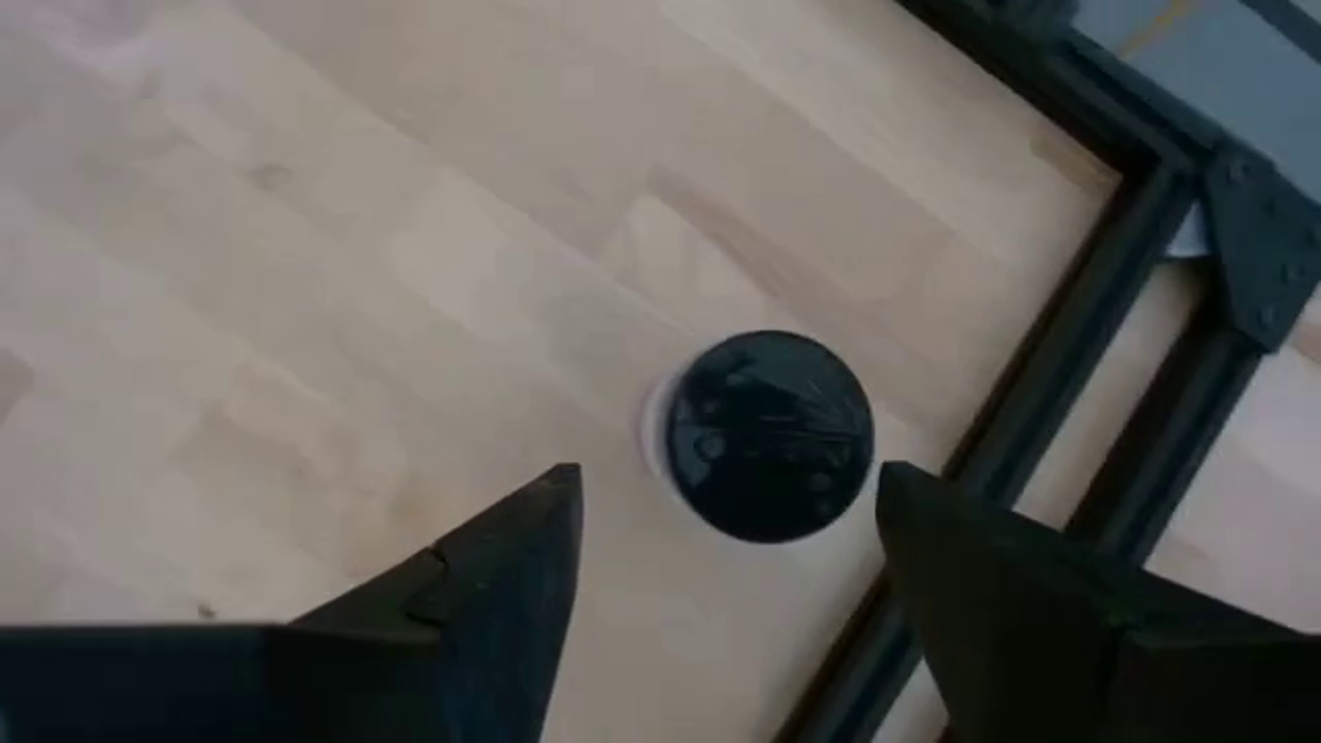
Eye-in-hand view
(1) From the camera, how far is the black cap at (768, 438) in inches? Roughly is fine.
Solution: Roughly 6 in from the viewpoint.
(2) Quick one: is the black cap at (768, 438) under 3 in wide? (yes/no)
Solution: yes
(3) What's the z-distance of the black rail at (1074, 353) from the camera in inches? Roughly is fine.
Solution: It's about 10 in away.
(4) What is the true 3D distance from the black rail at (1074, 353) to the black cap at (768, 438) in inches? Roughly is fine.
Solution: Just about 7 in.
